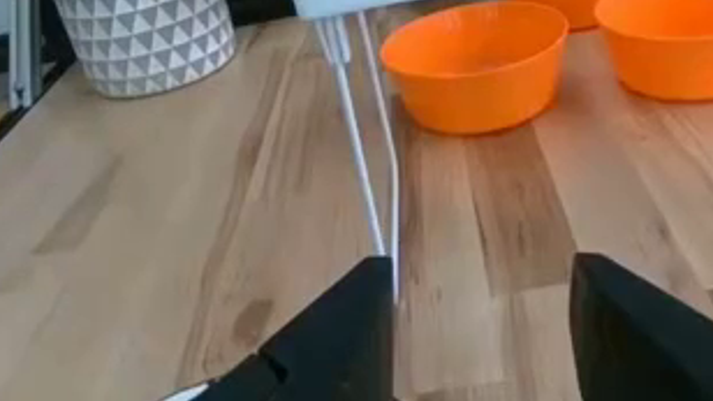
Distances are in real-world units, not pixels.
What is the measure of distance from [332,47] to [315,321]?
0.205m

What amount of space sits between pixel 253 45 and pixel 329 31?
43.5 centimetres

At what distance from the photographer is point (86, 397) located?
33.9 centimetres

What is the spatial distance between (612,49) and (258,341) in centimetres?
27.8

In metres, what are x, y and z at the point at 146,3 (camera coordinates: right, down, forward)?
(-0.163, -0.155, 0.590)

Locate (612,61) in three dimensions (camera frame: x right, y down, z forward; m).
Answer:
(0.165, -0.089, 0.463)

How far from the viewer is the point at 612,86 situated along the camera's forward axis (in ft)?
1.530

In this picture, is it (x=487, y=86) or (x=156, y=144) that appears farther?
(x=156, y=144)

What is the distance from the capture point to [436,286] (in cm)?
34.5

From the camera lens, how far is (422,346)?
31.6 cm

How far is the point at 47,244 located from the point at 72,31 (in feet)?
0.757

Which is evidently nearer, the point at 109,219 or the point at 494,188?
the point at 494,188

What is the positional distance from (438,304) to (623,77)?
0.695 ft

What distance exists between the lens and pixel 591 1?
1.802 feet

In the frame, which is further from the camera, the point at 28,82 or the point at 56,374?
the point at 28,82

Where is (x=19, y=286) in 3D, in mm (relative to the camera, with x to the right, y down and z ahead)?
(-184, 46, 428)

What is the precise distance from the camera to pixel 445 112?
447 millimetres

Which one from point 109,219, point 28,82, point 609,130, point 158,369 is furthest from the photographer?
point 28,82

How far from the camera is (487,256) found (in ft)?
1.168

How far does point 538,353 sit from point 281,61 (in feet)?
1.341

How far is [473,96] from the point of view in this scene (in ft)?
1.413

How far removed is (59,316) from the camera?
396 mm

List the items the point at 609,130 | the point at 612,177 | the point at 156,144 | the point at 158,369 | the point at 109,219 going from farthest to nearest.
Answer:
the point at 156,144
the point at 109,219
the point at 609,130
the point at 612,177
the point at 158,369
